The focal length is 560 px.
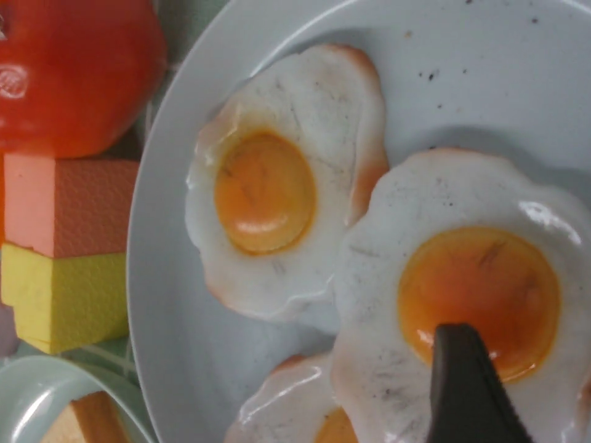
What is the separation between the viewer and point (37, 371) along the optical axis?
0.820 ft

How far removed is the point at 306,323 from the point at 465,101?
7.6cm

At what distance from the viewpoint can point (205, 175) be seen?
0.186 meters

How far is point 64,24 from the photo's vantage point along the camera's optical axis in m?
0.165

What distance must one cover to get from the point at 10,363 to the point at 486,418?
227 millimetres

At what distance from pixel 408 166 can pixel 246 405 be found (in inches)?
3.46

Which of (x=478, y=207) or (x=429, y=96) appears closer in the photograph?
(x=478, y=207)

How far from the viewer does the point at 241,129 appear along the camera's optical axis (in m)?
0.176

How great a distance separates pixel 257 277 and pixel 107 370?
0.284ft

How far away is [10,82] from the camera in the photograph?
171 mm

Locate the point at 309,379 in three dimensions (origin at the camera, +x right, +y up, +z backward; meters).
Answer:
(0.004, -0.045, -0.157)

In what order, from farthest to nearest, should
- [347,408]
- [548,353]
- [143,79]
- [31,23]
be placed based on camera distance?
[143,79] → [31,23] → [347,408] → [548,353]

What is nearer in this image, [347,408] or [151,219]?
[347,408]

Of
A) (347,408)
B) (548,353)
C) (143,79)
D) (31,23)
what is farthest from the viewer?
(143,79)

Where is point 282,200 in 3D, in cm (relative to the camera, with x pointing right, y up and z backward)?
(-0.4, 0.6, -16.8)

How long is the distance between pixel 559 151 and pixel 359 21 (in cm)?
6.4

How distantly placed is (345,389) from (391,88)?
8.0cm

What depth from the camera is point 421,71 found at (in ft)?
0.478

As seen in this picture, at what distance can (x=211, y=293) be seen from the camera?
0.612 ft

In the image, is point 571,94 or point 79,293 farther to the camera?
point 79,293

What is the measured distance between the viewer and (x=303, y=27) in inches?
6.47

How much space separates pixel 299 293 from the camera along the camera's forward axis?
0.545 ft

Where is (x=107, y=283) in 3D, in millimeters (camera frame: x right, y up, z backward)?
(-72, -24, -217)
